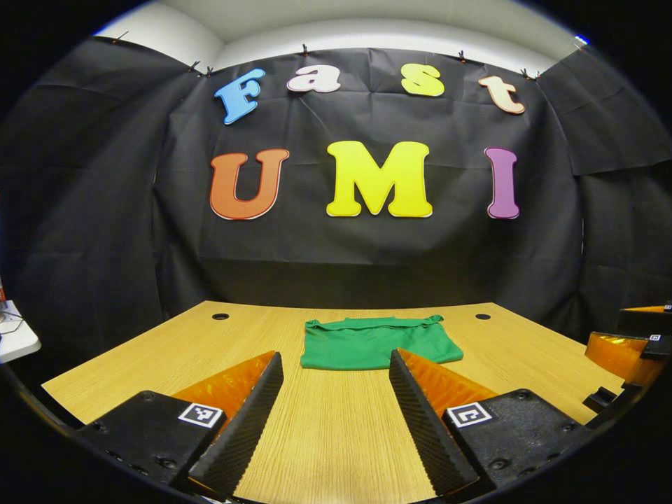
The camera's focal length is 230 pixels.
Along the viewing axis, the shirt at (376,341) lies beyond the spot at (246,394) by 37.9 centimeters.
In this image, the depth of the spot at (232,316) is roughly 60.1 centimeters.
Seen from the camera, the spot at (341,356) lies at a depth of 40.5 centimeters.
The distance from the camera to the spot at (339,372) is 35.5 centimeters.
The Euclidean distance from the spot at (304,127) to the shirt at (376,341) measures 76.5 centimeters.
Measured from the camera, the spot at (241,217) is 68.1 centimeters away.
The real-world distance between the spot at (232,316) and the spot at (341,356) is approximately 37.9 centimeters.
